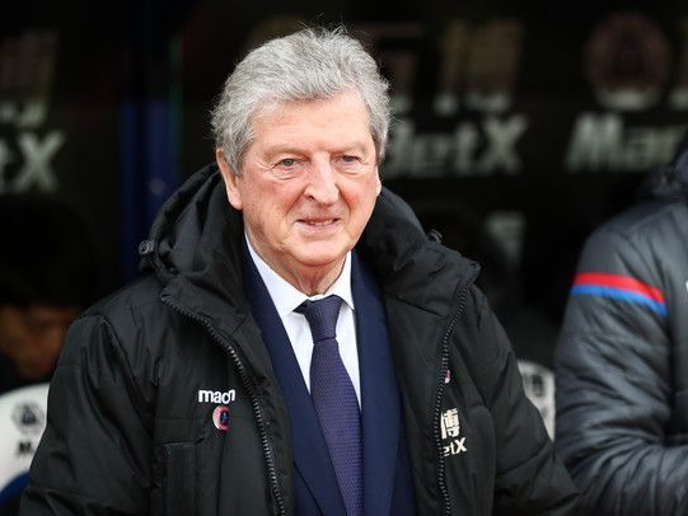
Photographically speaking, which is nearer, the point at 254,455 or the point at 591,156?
the point at 254,455

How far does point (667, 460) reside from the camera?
613cm

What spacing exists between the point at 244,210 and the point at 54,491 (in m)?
0.61

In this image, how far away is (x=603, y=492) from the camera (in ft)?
20.4

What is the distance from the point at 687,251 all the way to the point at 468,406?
1.04 m

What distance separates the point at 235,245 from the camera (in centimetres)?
546

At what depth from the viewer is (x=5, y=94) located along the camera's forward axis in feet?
28.4

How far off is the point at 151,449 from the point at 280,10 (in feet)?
13.3

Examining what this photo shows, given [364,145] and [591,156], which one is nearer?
[364,145]

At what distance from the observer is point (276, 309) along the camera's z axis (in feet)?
17.9

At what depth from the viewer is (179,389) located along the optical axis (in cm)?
515

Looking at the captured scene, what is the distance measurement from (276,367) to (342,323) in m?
0.27

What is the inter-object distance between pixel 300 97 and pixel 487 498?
0.82m

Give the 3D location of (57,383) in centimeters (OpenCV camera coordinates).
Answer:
(-47, 21, 522)

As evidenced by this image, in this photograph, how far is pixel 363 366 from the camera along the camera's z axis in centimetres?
549

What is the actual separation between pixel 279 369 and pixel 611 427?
108cm

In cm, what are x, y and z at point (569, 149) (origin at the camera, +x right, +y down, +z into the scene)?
(69, -33, 968)

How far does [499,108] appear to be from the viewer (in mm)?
9570

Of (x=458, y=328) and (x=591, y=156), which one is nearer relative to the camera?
(x=458, y=328)

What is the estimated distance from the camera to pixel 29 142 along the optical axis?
28.8ft

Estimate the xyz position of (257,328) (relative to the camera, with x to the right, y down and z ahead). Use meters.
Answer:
(-0.14, 0.12, 5.27)
